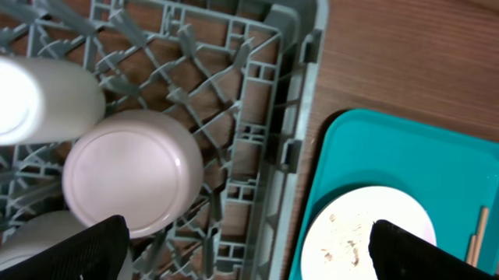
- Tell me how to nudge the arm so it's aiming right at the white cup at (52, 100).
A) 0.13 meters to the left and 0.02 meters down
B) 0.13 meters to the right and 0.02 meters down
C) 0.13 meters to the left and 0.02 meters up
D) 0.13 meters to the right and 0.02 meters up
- C)
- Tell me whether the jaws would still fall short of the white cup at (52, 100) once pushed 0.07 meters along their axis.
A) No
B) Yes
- B)
